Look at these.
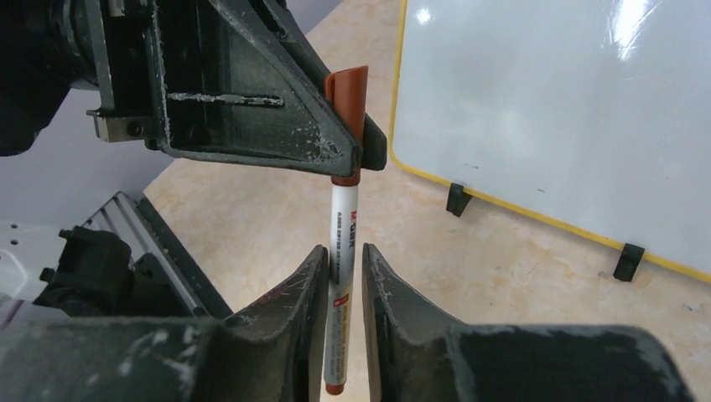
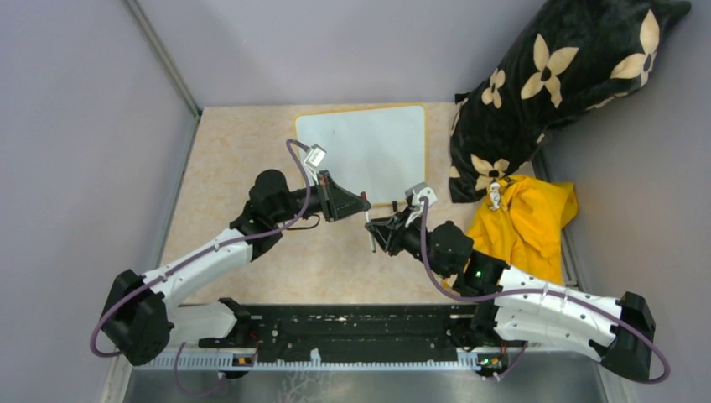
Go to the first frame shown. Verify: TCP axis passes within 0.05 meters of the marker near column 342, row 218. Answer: Yes.
